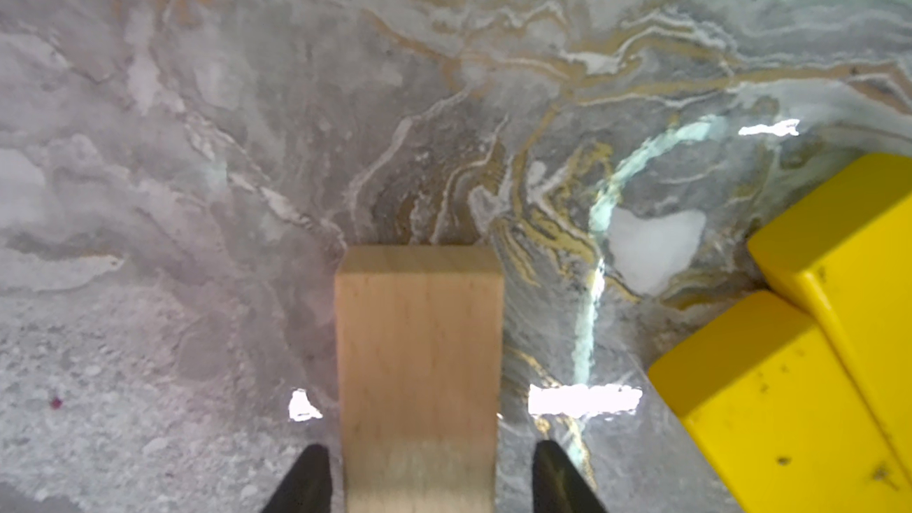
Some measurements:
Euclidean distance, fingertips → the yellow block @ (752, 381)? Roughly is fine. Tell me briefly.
About 0.06 meters from the yellow block @ (752, 381).
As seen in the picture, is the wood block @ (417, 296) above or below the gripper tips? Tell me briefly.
In the picture, the wood block @ (417, 296) is above the gripper tips.
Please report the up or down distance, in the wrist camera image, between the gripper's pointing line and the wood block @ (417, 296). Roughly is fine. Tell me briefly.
Should be 0.04 meters up.
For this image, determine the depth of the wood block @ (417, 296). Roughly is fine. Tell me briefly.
I'd estimate 0.08 meters.
